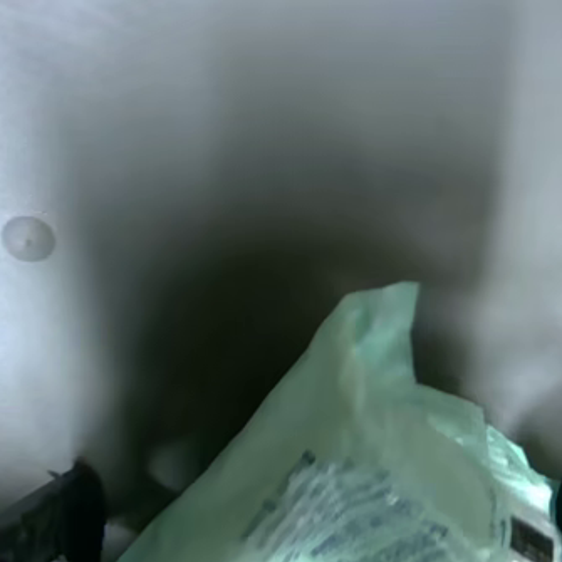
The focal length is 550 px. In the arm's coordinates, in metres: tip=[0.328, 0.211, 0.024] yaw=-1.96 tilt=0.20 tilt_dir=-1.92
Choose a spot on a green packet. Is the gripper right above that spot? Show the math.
Green packet: at (368, 500)
Going straight down, the gripper lands at: (325, 496)
Offset right in the image ~ 0.003 m
Offset up in the image ~ 0.013 m
Image right, in the arm's axes = (cos(yaw), sin(yaw)) = (cos(-1.96), sin(-1.96)) = (-0.379, -0.925)
Image up, in the arm's axes = (-sin(yaw), cos(yaw)) = (0.925, -0.379)
Move = offset right * image right + offset up * image up = 0.003 * (-0.379, -0.925) + 0.013 * (0.925, -0.379) = (0.011, -0.008) m
New position = tip + move = (0.328, 0.211) + (0.011, -0.008) = (0.339, 0.203) m
Length of the move = sqrt(0.011**2 + (-0.008)**2) = 0.014 m
Lined up (within 0.02 m)? 0.014 < 0.02, so yes
